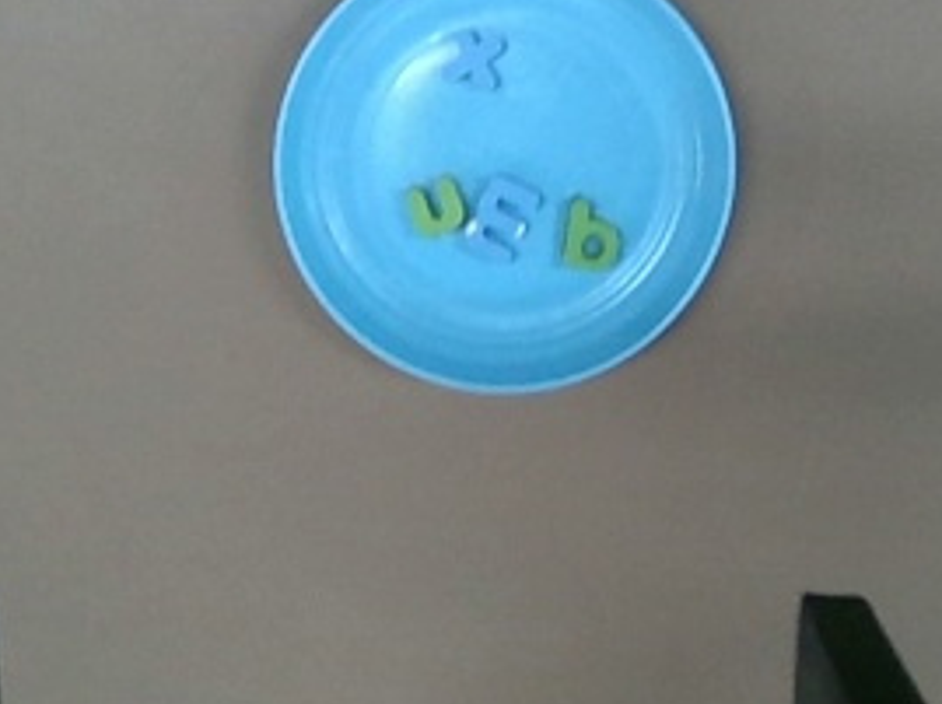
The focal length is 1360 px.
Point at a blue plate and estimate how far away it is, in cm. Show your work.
Position in the image: (593, 22)
Edges: (274, 164), (737, 164)
Size in the image = 737 − 274 = 463 px
Real size ≈ 20.1 cm
Depth = focal length × real size / size in the image = 1360 × 20.1 / 463 = 59.0 cm
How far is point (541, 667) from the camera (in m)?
0.642
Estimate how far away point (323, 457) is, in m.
0.630
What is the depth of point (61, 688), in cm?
64.5
